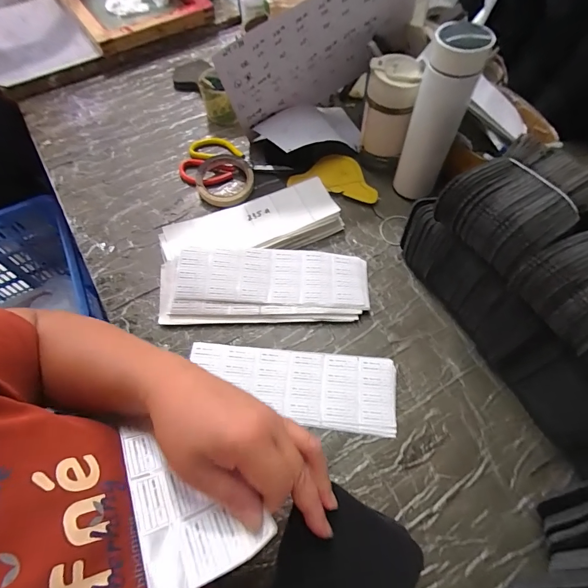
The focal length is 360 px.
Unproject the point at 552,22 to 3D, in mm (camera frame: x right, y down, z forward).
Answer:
(422, -444, 591)

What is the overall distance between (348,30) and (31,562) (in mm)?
677

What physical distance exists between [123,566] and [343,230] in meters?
0.467

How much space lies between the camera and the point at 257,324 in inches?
18.97

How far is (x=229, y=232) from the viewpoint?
1.720ft

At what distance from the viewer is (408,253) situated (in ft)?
1.688

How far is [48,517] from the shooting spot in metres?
0.218

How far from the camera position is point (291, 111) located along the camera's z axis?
2.064ft

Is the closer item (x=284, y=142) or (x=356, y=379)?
(x=356, y=379)

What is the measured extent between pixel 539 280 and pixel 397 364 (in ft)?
0.603

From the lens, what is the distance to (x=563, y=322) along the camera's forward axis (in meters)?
0.334

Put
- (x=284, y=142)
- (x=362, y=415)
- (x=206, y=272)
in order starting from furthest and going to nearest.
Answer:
(x=284, y=142) > (x=206, y=272) > (x=362, y=415)

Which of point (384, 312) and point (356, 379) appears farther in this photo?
point (384, 312)

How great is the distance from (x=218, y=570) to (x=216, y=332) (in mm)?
286

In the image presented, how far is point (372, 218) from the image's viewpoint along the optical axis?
0.570 meters

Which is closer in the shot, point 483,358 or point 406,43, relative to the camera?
point 483,358

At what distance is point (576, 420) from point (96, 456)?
446 millimetres

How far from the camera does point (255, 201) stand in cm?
56.0

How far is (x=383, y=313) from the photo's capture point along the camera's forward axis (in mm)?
492

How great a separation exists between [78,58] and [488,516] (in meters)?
1.014

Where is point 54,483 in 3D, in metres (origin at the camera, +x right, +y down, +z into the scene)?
(-0.153, 0.121, 0.232)

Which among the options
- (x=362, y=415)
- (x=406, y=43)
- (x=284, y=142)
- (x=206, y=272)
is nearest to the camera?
(x=362, y=415)

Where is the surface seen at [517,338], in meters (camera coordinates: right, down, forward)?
(0.246, 0.049, 0.398)
